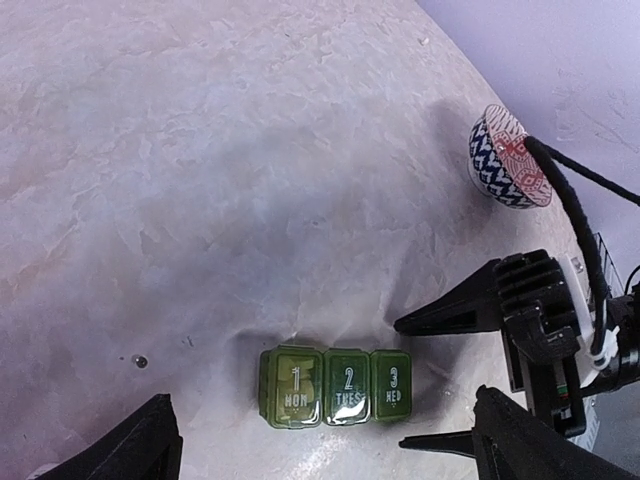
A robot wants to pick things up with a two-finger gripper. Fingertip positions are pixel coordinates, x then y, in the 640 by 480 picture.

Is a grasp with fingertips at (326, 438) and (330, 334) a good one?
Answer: Yes

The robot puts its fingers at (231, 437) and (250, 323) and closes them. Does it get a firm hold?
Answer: No

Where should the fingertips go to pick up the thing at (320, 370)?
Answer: [[330, 333], [330, 440]]

